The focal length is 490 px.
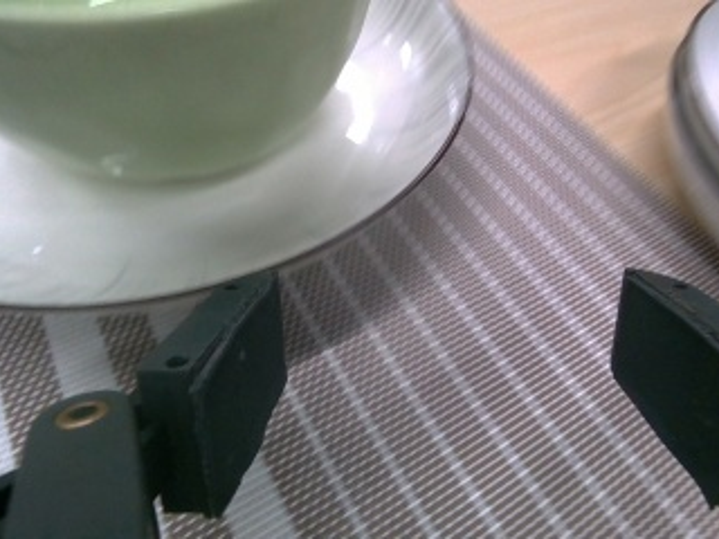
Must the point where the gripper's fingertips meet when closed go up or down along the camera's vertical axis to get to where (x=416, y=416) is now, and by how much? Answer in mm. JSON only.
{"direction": "down", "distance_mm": 29}

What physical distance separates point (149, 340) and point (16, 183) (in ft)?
0.217

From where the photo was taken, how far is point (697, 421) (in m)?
0.066

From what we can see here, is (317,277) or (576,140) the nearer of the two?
(317,277)

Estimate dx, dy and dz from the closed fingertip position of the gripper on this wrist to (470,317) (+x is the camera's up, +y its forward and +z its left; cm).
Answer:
(-0.6, 2.2, -1.1)

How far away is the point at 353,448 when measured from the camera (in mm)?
115

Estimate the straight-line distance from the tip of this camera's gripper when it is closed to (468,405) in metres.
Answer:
0.029

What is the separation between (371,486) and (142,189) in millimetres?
107

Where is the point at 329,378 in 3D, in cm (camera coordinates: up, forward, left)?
(-2.8, 12.5, 0.7)

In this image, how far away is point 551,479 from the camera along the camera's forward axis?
0.112 m

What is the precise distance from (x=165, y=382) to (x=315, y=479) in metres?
0.059

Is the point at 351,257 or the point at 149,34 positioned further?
the point at 351,257

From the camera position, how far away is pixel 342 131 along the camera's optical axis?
0.533 feet

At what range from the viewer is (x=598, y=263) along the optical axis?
146 millimetres

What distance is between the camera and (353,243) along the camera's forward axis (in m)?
0.147

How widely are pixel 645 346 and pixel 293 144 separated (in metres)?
0.120

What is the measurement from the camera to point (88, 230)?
0.142m

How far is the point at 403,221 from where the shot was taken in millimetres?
152

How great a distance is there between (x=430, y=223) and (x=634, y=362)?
0.269 feet

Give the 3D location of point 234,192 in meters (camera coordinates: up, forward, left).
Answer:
(0.023, 0.151, 0.037)

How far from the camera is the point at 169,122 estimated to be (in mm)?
107

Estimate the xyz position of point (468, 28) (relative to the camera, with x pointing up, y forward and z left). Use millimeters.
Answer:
(108, 213, -49)

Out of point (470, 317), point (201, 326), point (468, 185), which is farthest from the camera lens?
point (468, 185)

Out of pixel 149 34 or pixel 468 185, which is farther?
pixel 468 185

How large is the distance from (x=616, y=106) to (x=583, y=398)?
0.418ft

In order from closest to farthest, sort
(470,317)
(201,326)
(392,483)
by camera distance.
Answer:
(201,326) < (392,483) < (470,317)

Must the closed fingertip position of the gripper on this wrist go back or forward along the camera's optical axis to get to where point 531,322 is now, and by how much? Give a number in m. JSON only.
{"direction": "forward", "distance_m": 0.022}
